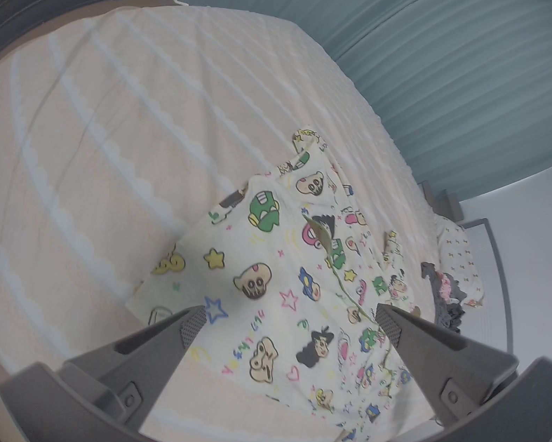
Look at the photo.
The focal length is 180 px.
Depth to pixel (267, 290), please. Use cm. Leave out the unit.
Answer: 19.8
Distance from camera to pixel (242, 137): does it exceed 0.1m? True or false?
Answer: true
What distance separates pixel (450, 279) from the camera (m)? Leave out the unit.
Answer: 0.705
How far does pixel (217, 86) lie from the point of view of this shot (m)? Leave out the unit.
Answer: 0.247
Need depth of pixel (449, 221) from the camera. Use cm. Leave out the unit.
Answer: 102.4
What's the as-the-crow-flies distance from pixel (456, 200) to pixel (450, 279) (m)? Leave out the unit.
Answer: 1.116
